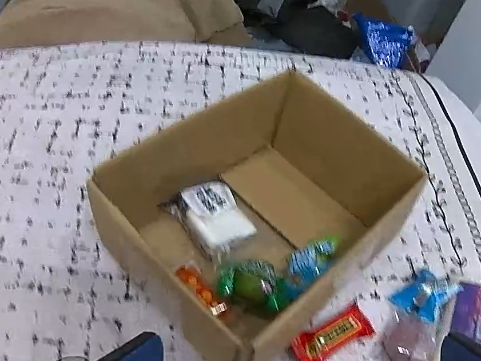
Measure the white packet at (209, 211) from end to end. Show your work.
Real size ≈ 5.8 cm
Endpoints: (191, 187), (234, 244)
Size in pixels = √((234 − 191)² + (244 − 187)²) = 71 px
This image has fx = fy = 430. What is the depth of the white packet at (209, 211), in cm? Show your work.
Depth = focal length × real size ÷ size in pixels = 430 × 5.8 ÷ 71 = 35.1 cm
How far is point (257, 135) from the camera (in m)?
0.388
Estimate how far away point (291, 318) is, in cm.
23.3
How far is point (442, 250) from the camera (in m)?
0.416
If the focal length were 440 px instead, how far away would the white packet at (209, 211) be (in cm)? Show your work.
Depth = focal length × real size ÷ size in pixels = 440 × 5.8 ÷ 71 = 35.9 cm
